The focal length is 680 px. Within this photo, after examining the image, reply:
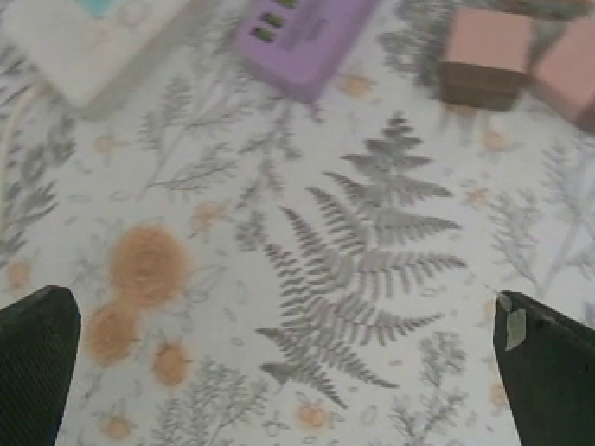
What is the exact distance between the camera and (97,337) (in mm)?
377

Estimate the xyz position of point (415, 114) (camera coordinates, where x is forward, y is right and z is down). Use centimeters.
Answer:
(37.1, 6.4, -5.9)

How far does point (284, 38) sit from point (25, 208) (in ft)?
0.596

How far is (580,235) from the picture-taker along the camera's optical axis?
0.350m

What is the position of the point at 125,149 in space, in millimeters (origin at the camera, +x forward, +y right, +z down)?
(391, -100, -43)

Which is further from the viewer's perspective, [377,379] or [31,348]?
[377,379]

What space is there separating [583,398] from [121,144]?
33.1 centimetres

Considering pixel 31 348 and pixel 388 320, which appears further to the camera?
pixel 388 320

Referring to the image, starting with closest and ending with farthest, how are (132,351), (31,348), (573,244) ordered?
(31,348), (573,244), (132,351)

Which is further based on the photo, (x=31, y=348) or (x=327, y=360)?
(x=327, y=360)

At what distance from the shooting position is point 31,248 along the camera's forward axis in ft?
1.280

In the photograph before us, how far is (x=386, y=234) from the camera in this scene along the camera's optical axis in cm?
36.4

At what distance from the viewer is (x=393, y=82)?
1.233ft

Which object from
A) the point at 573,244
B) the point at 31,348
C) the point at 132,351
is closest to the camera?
the point at 31,348

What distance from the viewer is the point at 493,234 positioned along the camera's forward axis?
1.168 ft

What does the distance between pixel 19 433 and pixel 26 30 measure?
1.041 feet

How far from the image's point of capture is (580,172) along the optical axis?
35.5cm

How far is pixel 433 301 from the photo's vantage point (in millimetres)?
355

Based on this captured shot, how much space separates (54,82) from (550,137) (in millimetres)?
271

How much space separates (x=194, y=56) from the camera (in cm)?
39.5

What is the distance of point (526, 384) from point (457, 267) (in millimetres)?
231

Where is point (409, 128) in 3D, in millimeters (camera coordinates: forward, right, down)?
(371, 60, -51)

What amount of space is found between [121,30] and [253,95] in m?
0.081
